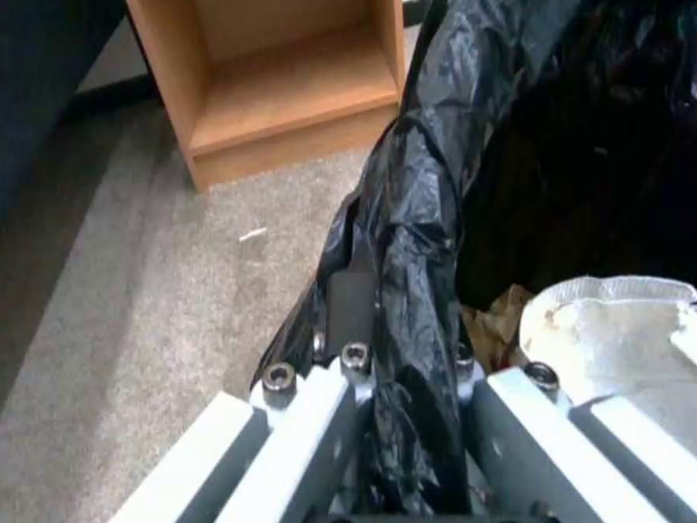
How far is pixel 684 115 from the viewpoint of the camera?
16.4cm

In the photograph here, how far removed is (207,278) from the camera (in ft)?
1.915

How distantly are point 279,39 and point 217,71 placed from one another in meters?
0.150

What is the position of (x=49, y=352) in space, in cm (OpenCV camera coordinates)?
(-43.7, 9.9, 55.4)

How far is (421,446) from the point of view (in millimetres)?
85

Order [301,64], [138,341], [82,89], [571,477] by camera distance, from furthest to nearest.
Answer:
[82,89] > [301,64] > [138,341] > [571,477]

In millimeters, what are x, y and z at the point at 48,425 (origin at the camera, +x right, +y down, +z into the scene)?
(-382, 156, 483)

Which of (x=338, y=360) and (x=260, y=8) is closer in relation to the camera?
(x=338, y=360)

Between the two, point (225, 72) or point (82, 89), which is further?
point (82, 89)

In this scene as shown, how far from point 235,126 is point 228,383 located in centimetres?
36.9

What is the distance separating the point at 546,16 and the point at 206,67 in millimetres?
831

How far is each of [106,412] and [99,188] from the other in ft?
1.470

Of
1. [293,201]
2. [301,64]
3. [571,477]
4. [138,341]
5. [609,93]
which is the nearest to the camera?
[571,477]

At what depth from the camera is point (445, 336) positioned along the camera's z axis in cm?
9.0

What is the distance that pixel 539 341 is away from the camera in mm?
173

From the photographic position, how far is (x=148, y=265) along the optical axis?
0.625 metres

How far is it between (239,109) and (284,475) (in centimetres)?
73.0

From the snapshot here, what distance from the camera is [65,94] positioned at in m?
0.539

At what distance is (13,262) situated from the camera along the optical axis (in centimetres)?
69.3

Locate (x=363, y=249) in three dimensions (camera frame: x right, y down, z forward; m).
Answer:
(0.005, -0.003, 0.121)

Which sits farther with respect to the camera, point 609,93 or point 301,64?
point 301,64

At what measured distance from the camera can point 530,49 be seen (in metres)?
0.121

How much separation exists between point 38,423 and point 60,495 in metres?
0.103
